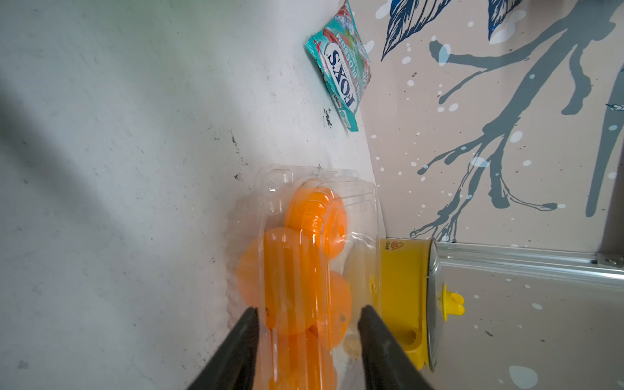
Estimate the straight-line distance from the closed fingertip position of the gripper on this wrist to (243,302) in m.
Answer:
0.119

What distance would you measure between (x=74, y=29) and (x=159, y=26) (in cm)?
4.5

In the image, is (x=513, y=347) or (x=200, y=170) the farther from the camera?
(x=513, y=347)

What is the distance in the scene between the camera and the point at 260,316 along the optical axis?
10.4 cm

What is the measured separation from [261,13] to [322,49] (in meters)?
0.090

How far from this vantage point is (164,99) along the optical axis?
0.142m

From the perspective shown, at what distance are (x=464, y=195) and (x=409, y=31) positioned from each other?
1.063 ft

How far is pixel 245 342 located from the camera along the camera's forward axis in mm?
75

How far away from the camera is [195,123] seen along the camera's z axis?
159 mm

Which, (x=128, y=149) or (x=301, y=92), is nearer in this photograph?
(x=128, y=149)

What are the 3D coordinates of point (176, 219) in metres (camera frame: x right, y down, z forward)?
(-0.090, 0.017, 0.147)

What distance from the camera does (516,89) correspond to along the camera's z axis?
0.356 m

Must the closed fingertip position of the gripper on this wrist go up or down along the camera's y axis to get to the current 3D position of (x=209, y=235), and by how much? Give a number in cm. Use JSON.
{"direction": "up", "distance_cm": 2.0}

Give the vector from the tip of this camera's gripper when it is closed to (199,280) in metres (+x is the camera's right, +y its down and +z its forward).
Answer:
(-0.081, 0.009, 0.063)

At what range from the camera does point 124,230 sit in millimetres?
124

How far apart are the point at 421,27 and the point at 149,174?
449mm

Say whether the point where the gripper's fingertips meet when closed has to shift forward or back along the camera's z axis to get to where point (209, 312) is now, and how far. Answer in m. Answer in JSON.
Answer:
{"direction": "forward", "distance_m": 0.069}

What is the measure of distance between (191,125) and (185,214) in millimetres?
59

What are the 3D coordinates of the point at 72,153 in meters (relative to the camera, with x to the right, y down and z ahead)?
(-0.118, -0.018, 0.107)

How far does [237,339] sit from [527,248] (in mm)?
623

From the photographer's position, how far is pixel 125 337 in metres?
0.123

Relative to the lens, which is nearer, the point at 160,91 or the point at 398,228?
the point at 160,91

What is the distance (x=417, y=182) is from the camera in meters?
0.506

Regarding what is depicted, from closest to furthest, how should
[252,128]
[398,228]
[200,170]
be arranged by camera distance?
[200,170]
[252,128]
[398,228]

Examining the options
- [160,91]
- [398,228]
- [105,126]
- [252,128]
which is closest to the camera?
[105,126]

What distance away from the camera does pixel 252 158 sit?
202mm

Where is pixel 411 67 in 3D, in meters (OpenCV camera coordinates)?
(0.187, -0.215, 0.404)
